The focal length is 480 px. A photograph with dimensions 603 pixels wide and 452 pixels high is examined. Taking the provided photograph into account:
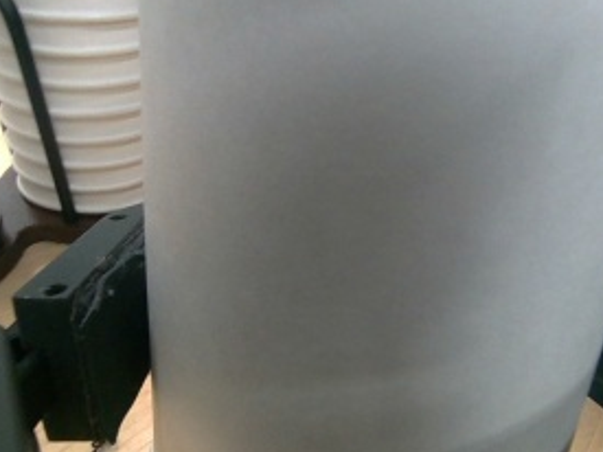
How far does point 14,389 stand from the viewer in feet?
0.20

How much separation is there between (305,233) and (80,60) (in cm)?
20.9

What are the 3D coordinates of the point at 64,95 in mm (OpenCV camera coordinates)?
(-110, -61, 226)

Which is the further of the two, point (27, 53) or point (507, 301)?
point (27, 53)

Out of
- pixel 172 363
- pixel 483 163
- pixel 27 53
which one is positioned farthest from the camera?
pixel 27 53

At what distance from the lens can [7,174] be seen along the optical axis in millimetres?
287

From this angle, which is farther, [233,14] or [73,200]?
[73,200]

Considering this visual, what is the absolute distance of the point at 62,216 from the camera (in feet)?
0.85

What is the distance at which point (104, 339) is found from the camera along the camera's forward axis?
75 mm

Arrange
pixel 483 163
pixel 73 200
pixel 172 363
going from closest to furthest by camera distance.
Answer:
pixel 483 163
pixel 172 363
pixel 73 200

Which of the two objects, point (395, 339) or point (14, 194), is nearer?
point (395, 339)

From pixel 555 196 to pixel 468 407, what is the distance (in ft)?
0.09

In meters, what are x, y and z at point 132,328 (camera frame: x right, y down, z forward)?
(-0.029, 0.018, 0.082)

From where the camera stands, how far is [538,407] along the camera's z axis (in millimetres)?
60

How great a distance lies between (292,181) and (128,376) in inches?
2.08

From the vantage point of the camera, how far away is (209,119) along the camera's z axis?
0.169ft

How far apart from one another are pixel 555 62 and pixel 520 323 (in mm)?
29

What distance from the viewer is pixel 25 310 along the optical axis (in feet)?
0.23

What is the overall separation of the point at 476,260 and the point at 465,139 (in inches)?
0.52

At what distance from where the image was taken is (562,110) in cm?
4.6

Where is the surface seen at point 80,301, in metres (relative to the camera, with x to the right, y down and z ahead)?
(-0.033, 0.011, 0.071)

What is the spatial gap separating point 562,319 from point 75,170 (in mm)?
243

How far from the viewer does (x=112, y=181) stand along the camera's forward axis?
0.26 m
